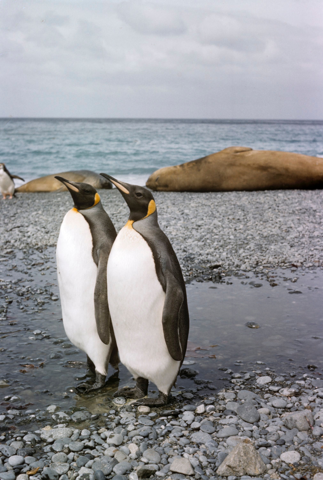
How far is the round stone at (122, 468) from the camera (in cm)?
208.6
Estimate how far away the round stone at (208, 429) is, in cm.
239.5
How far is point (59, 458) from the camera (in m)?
2.180
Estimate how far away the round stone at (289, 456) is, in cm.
211.7
